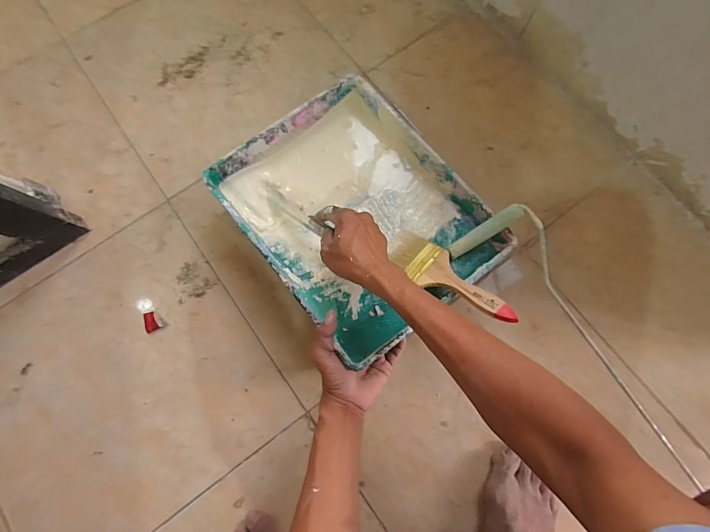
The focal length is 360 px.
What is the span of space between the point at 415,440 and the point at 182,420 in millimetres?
326

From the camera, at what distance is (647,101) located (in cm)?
50.5

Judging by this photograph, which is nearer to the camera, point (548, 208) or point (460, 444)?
point (460, 444)

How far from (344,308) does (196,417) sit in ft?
0.858

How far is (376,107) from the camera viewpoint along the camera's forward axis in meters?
0.539

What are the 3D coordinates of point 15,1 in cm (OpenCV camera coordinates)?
(-62.8, -49.0, 66.3)

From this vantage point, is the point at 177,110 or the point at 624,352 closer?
the point at 624,352

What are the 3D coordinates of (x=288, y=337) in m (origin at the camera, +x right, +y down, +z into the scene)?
(-0.098, 0.105, 0.528)

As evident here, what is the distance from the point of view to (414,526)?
464 mm

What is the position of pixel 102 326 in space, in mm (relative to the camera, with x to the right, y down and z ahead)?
(-373, 90, 529)

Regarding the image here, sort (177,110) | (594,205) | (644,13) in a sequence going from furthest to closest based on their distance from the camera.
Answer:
(177,110) > (594,205) > (644,13)

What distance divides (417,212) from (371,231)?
139 millimetres

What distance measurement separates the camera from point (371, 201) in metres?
0.528

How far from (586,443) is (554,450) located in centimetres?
2.5

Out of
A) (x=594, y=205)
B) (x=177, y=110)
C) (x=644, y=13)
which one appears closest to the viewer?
(x=644, y=13)

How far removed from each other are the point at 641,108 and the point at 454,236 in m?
0.331

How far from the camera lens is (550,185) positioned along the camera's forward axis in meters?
0.562

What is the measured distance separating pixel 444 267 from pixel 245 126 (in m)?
0.413

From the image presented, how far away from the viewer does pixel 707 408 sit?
0.490 meters

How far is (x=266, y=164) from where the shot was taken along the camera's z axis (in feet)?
1.808

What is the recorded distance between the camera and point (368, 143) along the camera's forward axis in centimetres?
55.0

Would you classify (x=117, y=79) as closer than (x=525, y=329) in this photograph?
No

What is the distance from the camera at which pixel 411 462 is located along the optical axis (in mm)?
487
